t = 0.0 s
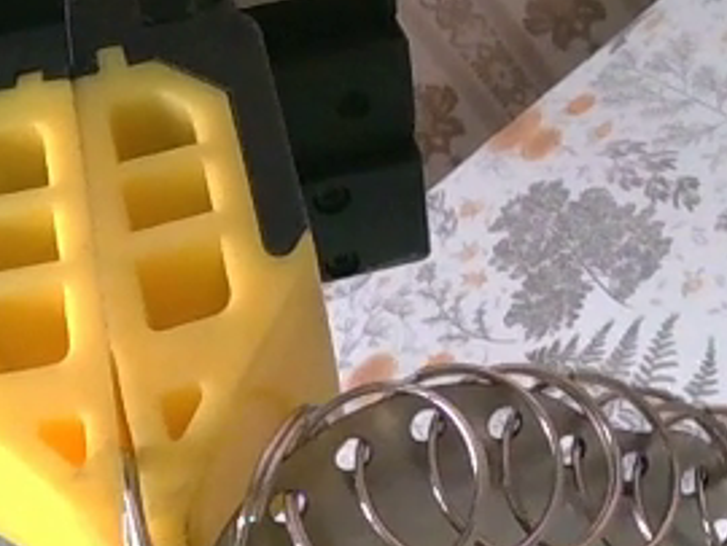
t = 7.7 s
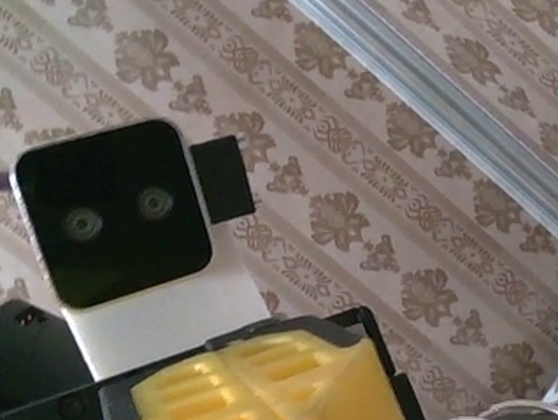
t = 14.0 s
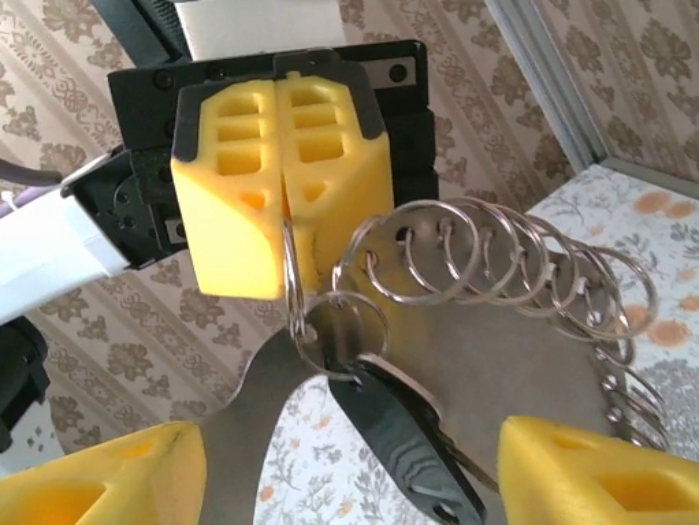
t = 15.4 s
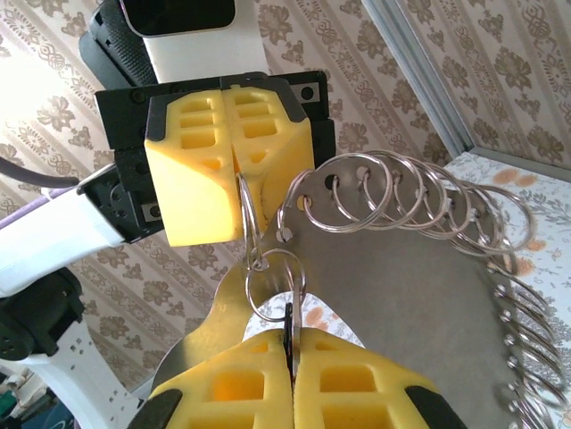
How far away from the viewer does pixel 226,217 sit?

8.9 centimeters

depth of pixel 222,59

14.9 centimeters

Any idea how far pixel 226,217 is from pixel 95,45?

18.7 centimeters

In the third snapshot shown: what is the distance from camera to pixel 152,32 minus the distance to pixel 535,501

14.7 centimeters

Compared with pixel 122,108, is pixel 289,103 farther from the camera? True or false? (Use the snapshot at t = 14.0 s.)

false

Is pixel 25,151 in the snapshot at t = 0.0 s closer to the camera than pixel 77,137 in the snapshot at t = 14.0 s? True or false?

true

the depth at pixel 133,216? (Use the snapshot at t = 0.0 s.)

12.8 centimeters

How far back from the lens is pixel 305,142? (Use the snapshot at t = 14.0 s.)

12.3 centimeters

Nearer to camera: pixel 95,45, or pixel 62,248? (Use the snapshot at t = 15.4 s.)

pixel 95,45

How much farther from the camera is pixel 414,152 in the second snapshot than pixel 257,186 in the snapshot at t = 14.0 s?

67.6 centimeters

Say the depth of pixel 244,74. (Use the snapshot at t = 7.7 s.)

77.4 centimeters

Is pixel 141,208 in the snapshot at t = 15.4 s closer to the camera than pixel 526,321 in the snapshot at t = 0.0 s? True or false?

true

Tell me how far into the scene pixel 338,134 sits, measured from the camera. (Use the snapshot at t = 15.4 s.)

73.7 centimeters

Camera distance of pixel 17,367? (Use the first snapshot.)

12.5 centimeters

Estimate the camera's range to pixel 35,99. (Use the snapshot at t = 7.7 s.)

74.2 centimeters

